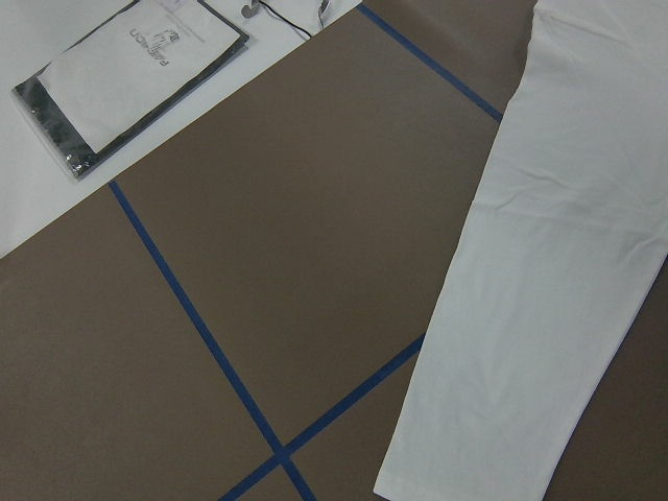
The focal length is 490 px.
1. Which is nearer to the camera, would you say: the surface at (99, 276) or the surface at (102, 28)?
Pretty sure it's the surface at (99, 276).
2. Which is nearer to the camera, would you say: the surface at (514, 472) or the surface at (607, 194)?
Pretty sure it's the surface at (514, 472).
3. How far off is the surface at (466, 217) from whoever took this picture?
Roughly 50.8 cm.
4. What distance is there between the surface at (466, 217) and the surface at (221, 483)?
It comes to 35.4 cm.
5. Please report the distance between the lens and the surface at (221, 483).
Its depth is about 44.9 cm.
6. From the camera, how far is the surface at (574, 295)?
I'd say 45.8 cm.
7. How much distance lies between the surface at (514, 472) and the surface at (607, 194), point to point?
My estimate is 28.6 cm.
